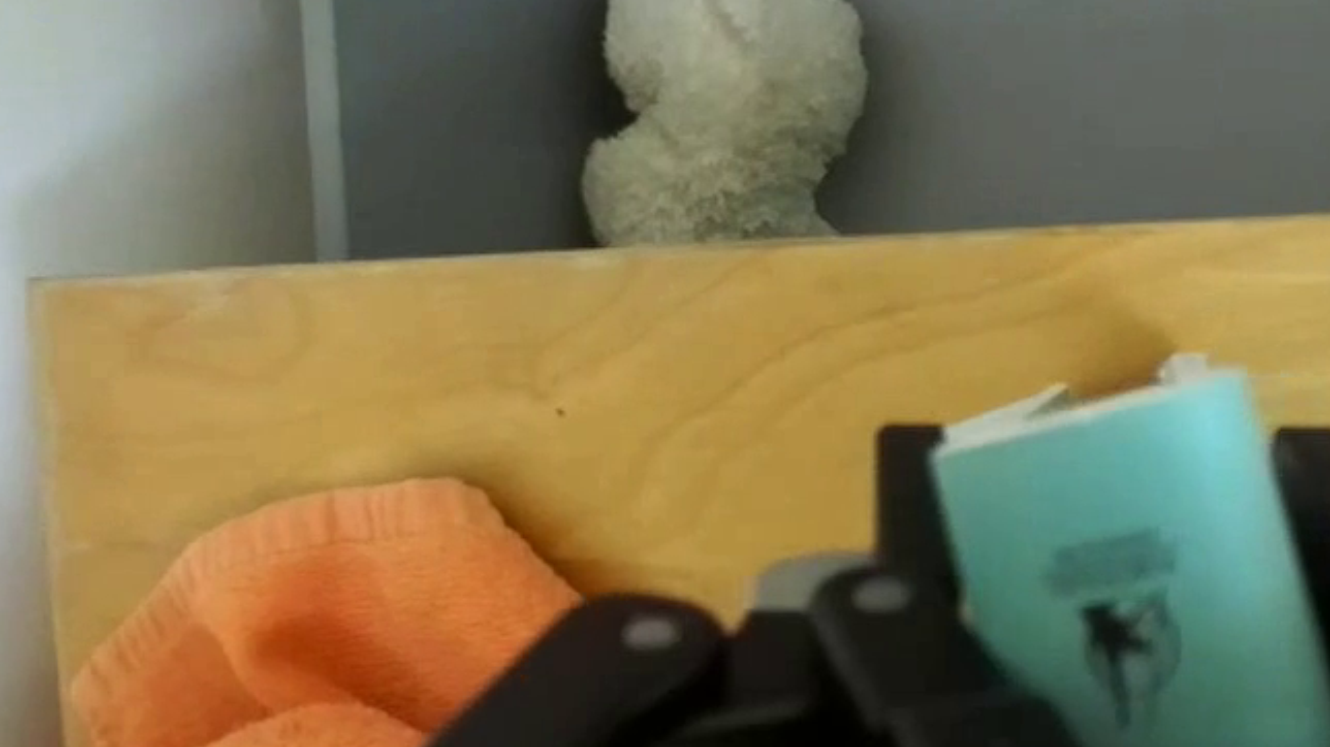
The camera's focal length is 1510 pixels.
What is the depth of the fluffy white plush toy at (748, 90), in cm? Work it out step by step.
True size ≈ 8.8 cm
Opposite edges: (605, 73), (863, 105)
Size in pixels = √((863 − 605)² + (105 − 73)²) = 260 px
Depth = focal length × true size / size in pixels = 1510 × 8.8 / 260 = 51.1 cm
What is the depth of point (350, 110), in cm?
45.1
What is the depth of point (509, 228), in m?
0.512
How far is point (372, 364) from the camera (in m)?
0.351
